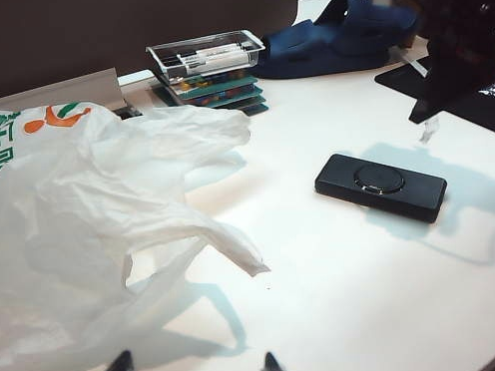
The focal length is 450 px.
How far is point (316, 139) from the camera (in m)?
0.65
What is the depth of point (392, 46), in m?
0.89
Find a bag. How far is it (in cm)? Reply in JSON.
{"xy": [40, 200], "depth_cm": 31.1}
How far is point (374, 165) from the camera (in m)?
0.56
